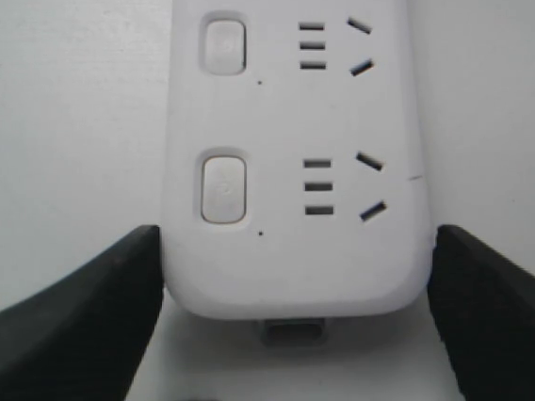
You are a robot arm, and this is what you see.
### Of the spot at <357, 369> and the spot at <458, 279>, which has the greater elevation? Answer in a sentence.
It's the spot at <458, 279>.

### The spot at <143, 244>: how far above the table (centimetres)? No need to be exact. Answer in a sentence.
Its height is 4 cm.

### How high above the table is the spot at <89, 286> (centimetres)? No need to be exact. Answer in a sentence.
Its height is 6 cm.

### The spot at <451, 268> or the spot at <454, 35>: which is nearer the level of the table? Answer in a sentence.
It's the spot at <454, 35>.

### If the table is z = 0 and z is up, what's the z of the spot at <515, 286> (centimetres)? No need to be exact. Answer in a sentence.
Its height is 6 cm.

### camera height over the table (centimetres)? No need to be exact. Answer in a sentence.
It's 15 cm up.

